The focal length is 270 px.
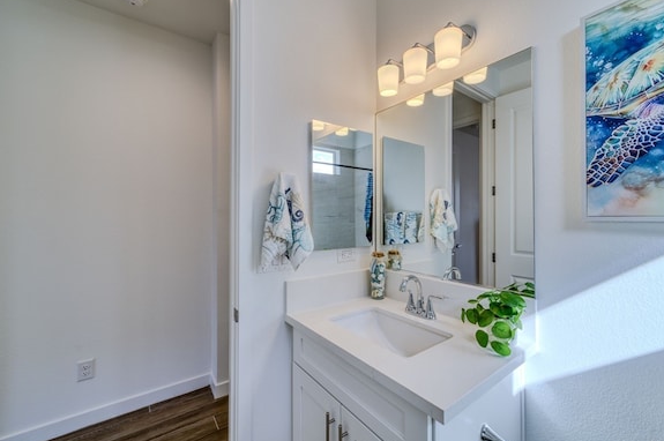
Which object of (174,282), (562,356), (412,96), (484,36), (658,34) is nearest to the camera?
(658,34)

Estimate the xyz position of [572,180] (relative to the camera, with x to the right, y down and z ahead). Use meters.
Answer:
(0.83, -0.14, 0.90)

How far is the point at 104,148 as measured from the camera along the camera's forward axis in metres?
1.83

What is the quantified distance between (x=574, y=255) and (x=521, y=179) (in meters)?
0.32

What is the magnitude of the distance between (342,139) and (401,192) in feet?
1.49

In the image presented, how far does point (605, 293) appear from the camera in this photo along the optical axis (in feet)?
2.76

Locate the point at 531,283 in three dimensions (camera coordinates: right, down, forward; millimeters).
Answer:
(758, 237, 1007)

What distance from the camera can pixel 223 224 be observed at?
2.10m

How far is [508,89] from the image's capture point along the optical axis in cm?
106

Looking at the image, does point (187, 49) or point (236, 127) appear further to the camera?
point (187, 49)

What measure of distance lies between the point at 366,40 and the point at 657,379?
1954 millimetres

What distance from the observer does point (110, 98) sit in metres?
1.83

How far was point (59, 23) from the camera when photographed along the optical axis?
1.68 meters

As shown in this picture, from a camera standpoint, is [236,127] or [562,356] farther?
[236,127]

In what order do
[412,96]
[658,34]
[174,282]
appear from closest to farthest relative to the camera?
[658,34] < [412,96] < [174,282]

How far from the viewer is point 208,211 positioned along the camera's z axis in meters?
2.21

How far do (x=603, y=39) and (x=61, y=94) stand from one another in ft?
8.71

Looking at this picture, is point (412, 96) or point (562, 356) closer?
point (562, 356)

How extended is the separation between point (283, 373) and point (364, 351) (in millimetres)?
603

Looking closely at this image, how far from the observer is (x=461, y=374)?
31.6 inches

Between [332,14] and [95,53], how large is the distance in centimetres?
154

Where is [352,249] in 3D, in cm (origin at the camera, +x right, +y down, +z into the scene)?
(12, 17, 158)

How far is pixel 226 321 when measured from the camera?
2144 mm
